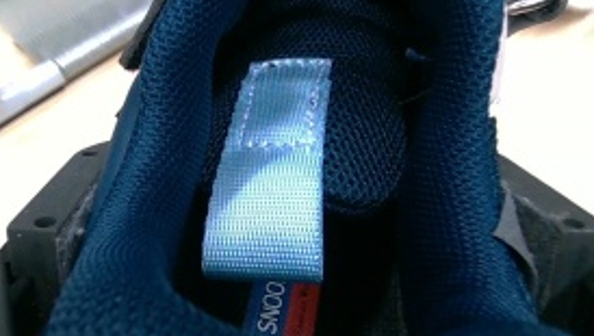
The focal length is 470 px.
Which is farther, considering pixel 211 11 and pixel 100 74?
pixel 100 74

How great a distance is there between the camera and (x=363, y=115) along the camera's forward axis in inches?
3.24

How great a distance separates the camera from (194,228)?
76mm

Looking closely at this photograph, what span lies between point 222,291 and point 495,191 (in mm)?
46

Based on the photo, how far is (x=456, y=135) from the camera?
0.074 m

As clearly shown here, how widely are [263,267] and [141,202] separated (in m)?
0.021

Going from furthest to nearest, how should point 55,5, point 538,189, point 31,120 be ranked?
point 55,5
point 31,120
point 538,189

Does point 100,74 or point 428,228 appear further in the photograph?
point 100,74

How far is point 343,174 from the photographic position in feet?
0.258

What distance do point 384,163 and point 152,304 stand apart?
44 mm

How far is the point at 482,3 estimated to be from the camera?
0.073 metres

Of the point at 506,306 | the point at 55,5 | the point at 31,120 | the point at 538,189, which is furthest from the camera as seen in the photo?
the point at 55,5

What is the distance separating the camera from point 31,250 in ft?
0.231

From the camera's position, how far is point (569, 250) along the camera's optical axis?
78 mm

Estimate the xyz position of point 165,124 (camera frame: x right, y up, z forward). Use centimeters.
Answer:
(-2.0, 0.7, 7.0)

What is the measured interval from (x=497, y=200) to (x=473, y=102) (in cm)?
1.5

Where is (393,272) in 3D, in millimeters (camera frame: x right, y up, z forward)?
(16, -18, 83)

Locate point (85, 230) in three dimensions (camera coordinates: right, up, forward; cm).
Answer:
(-3.3, -1.0, 7.1)

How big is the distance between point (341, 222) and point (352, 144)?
0.043 feet

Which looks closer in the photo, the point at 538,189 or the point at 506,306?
the point at 506,306

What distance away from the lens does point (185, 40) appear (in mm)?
69

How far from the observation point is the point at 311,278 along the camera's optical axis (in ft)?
0.239

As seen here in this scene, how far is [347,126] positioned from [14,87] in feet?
0.492
